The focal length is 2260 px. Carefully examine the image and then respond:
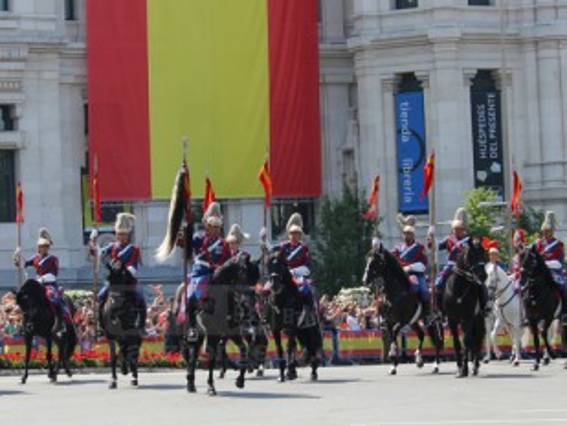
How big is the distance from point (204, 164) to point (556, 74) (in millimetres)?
12896

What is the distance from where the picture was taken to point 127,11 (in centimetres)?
7729

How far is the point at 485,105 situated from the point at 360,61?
15.1ft

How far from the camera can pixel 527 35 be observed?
79272 mm

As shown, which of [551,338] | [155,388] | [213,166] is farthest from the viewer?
[213,166]

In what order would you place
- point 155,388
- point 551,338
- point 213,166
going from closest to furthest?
1. point 155,388
2. point 551,338
3. point 213,166

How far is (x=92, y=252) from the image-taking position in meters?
44.1

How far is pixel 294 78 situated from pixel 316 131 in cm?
212

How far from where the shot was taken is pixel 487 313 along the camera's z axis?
42560 millimetres

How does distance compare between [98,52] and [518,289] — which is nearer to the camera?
[518,289]

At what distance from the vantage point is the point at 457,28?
77.8 meters

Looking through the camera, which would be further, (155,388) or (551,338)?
(551,338)

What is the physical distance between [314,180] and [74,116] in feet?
28.6

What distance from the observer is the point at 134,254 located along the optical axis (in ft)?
123

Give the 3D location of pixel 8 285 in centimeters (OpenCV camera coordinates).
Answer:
(-916, 241, 7524)

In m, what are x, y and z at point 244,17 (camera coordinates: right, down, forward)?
(-1.32, -6.69, 77.52)

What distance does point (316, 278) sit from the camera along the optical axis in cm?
7425

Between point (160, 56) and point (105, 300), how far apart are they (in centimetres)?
3924

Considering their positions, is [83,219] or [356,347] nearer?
[356,347]

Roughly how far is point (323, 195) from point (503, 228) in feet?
33.5

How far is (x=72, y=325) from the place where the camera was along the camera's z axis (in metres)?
42.4

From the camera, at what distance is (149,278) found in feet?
251

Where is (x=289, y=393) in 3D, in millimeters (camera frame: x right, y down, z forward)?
(84, 2765, 34686)
